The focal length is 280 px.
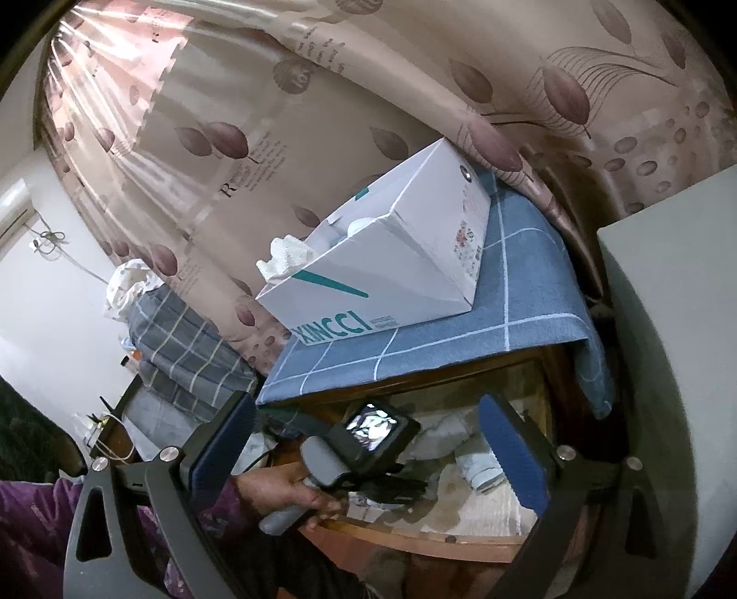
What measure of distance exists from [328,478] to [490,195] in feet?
1.375

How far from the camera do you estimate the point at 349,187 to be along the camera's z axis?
1.887 ft

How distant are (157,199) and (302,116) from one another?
0.522 m

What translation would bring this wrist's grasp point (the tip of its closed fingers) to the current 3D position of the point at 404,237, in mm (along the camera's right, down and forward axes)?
(28, -95, 82)

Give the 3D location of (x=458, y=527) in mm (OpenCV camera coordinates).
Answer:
(122, 286, 286)

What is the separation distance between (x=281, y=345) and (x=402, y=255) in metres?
0.765

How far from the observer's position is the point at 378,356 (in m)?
0.282

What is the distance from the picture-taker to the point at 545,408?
0.883 ft

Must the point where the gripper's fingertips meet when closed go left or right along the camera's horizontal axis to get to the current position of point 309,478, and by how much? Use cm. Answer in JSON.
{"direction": "left", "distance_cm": 6.1}

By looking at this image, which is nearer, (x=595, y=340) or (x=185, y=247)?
(x=595, y=340)

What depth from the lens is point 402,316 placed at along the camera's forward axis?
0.932 ft

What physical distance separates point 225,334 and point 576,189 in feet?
3.507

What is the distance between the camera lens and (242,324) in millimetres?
894

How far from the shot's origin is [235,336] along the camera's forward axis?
920 millimetres

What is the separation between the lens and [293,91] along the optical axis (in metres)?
0.392

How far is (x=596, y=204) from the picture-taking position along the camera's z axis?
0.329 metres

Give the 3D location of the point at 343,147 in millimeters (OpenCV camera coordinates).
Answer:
(-47, -327, 493)

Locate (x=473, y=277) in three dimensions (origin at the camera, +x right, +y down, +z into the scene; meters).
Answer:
(0.100, -0.034, 0.254)

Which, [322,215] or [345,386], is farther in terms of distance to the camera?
[322,215]

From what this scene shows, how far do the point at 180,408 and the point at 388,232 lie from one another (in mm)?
1190

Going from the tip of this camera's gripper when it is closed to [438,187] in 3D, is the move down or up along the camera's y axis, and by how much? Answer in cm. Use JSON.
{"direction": "up", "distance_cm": 16.0}

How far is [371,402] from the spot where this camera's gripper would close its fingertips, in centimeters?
21.4

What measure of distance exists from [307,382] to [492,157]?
0.367 metres

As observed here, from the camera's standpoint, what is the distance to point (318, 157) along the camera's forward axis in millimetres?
523

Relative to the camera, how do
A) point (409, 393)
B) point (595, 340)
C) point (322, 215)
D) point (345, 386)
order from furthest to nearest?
point (322, 215) → point (409, 393) → point (345, 386) → point (595, 340)

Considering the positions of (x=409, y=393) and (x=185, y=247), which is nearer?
(x=409, y=393)

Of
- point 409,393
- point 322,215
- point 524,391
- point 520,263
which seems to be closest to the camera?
point 520,263
